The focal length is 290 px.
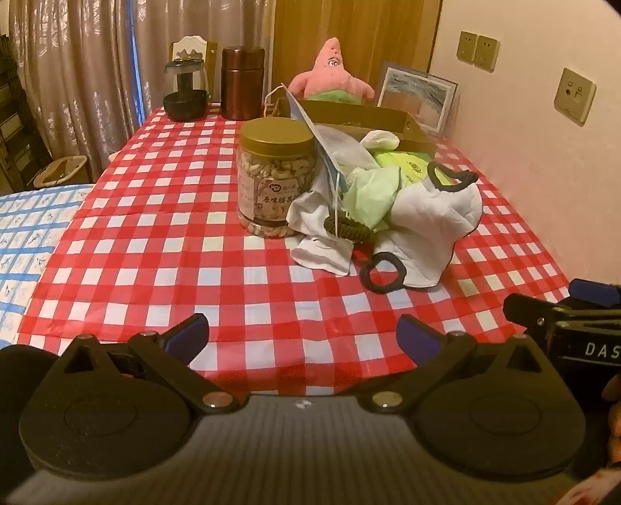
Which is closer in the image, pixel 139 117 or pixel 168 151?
pixel 168 151

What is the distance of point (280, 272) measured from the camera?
1.145 ft

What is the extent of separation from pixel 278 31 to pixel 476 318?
34.45 inches

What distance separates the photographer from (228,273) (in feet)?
1.116

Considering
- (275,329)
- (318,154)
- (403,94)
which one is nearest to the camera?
(275,329)

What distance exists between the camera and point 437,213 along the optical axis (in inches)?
10.35

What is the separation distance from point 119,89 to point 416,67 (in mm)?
1660

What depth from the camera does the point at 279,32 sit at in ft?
2.270

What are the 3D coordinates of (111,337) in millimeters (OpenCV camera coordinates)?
(-209, 98, 254)

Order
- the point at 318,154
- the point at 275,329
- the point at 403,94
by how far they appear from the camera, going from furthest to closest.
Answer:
the point at 403,94 > the point at 318,154 > the point at 275,329

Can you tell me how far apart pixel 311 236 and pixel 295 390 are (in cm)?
19.7

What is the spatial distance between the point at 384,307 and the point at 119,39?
1.935 m

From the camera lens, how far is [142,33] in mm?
1133

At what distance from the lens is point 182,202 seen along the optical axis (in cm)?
43.4

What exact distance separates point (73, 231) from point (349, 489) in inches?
19.73

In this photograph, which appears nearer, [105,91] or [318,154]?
[318,154]

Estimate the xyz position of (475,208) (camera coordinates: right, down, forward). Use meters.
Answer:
(0.161, -0.037, 0.237)

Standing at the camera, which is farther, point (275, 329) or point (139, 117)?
point (139, 117)

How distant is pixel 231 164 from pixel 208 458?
1.771 feet

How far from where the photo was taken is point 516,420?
0.042 metres

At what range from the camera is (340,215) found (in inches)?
13.71

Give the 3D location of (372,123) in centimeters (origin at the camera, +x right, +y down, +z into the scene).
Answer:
(17.9, -32.5, 69.7)

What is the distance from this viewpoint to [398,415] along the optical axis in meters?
0.055
